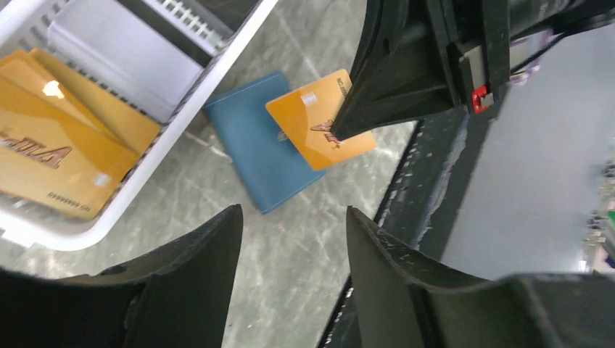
To get to the yellow-gold card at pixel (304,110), does the white basket at pixel (26,16) need to travel up or down in the frame?
[A] down
[B] up
A
From the camera's view, compared with the yellow-gold card, is the white basket at pixel (26,16) right or left?
[A] left
[B] right
A
